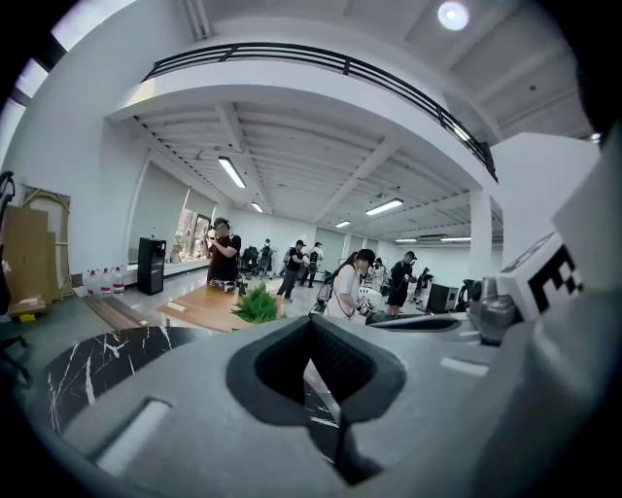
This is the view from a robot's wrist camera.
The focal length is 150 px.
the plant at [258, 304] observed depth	0.43 m.
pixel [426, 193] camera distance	2.35 m.
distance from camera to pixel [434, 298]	2.27 m.
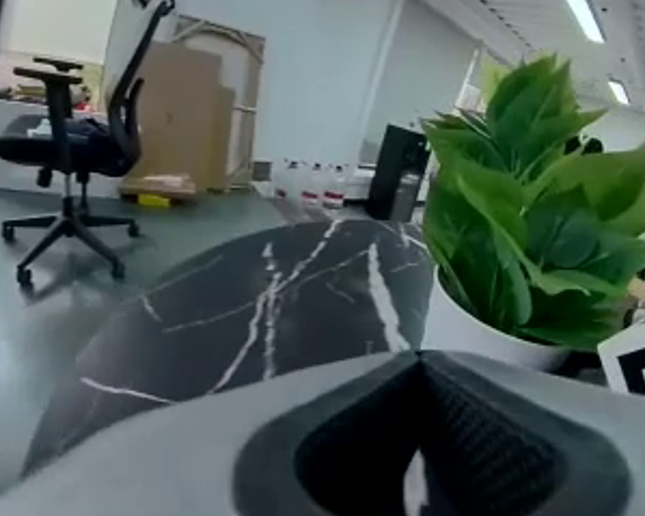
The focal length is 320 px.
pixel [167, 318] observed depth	0.25 m.
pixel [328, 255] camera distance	0.40 m.
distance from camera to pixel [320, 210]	3.14 m.
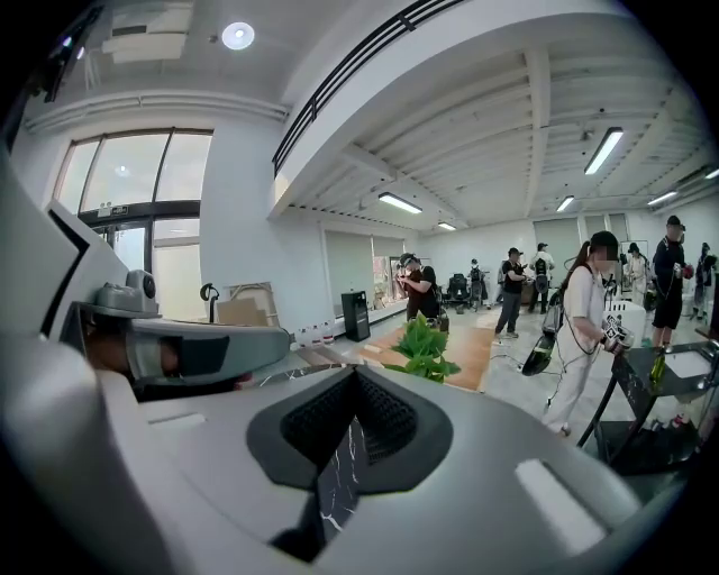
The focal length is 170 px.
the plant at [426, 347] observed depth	0.42 m.
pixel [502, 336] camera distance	2.69 m.
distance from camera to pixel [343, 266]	4.11 m.
